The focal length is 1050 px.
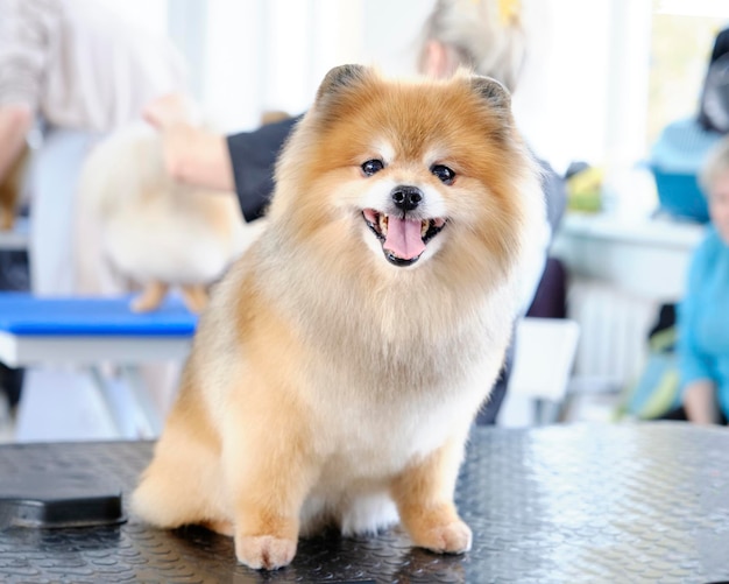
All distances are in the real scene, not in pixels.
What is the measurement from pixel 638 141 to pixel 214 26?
2019 mm

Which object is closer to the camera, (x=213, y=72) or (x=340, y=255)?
(x=340, y=255)

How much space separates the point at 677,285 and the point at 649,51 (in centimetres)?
85

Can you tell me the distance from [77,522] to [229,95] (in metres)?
3.82

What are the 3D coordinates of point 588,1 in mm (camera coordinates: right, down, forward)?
(755, -976, 3547)

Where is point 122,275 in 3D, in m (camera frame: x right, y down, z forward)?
(-0.62, -0.04, 2.68)

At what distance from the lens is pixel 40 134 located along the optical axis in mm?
3314

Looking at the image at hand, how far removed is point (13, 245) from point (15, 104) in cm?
99

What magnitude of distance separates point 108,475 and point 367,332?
0.53 meters

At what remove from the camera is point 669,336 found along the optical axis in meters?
3.15

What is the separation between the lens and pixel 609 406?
340cm

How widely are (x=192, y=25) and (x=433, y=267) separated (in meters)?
4.17

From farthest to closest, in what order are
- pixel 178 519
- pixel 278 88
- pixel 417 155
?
pixel 278 88 > pixel 178 519 > pixel 417 155

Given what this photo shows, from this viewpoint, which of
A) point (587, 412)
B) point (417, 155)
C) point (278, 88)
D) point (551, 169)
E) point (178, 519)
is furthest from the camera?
point (278, 88)

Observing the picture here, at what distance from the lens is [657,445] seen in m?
1.56

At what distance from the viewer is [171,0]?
488 centimetres

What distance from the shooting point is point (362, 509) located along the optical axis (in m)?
1.10

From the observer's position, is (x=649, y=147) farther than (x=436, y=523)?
Yes

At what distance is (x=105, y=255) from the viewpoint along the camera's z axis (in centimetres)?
271

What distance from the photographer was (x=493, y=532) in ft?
3.73

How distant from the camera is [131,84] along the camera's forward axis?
2.92 metres

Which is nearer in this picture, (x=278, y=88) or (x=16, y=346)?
(x=16, y=346)

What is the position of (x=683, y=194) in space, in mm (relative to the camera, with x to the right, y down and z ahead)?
(1012, -311, 3348)
